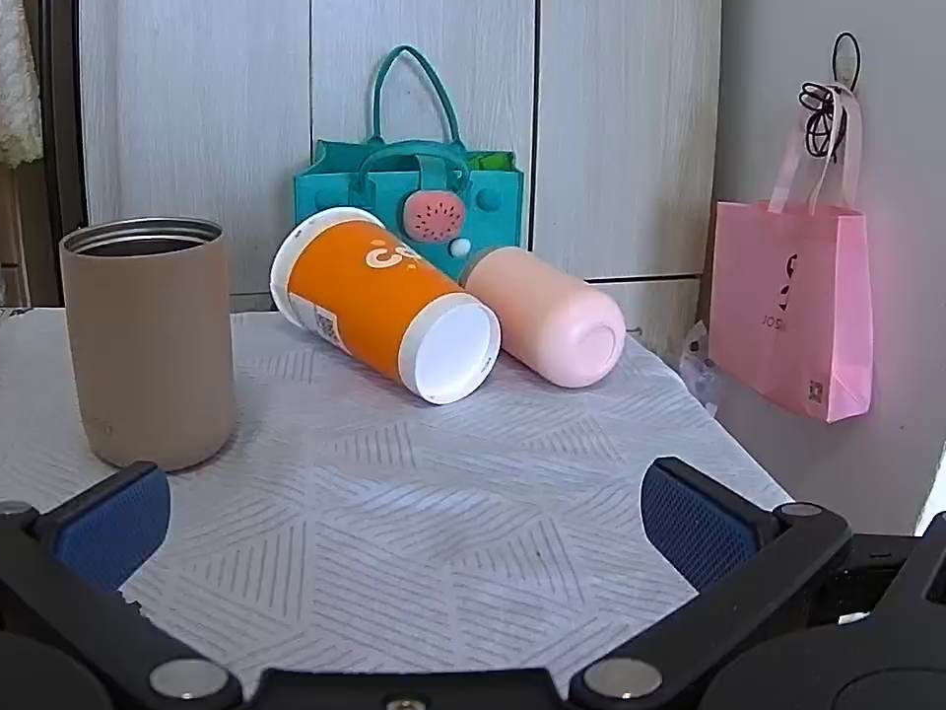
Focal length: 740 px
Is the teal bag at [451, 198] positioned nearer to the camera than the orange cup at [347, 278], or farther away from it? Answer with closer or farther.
farther

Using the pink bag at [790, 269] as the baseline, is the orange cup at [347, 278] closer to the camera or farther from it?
closer

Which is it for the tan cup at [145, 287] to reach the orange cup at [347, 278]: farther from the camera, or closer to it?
farther

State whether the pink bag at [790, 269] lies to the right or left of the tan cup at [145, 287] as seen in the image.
right

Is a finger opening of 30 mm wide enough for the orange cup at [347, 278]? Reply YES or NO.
NO

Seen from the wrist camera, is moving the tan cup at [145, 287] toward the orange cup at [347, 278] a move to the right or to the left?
right

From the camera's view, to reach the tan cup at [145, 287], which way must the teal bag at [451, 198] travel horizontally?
left

